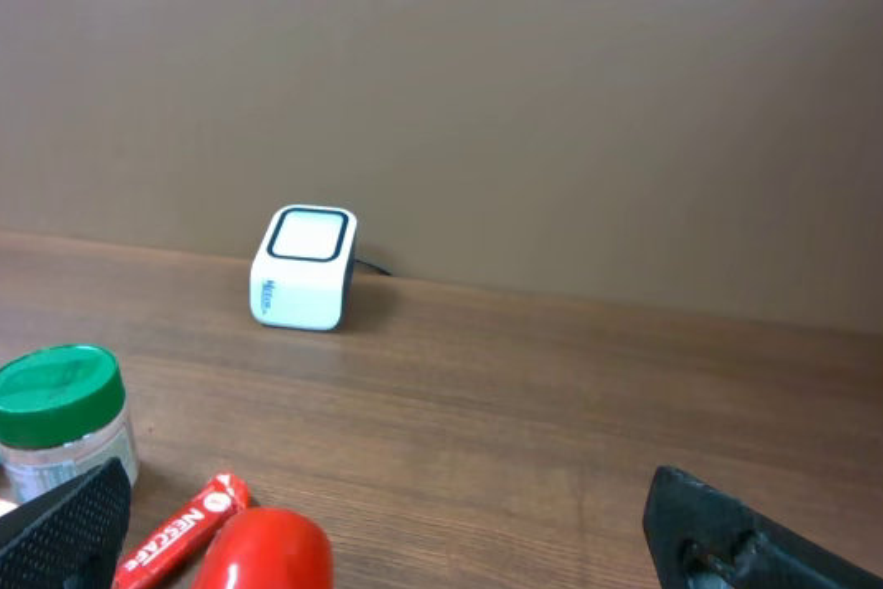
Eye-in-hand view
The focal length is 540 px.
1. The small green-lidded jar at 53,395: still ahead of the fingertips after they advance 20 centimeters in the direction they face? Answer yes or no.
no
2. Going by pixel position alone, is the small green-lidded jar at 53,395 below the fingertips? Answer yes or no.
no
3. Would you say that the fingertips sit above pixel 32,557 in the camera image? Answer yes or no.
yes
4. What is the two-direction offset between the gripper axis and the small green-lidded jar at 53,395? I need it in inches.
left 6.9 inches / down 3.6 inches
